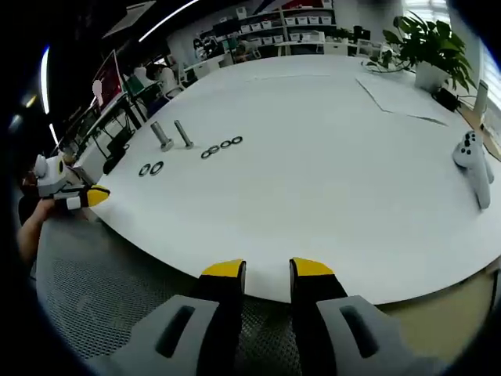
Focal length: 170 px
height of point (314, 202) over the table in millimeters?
Relative to the table, the height of point (314, 202) is 0 mm.

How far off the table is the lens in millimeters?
The camera is 146 mm above the table.

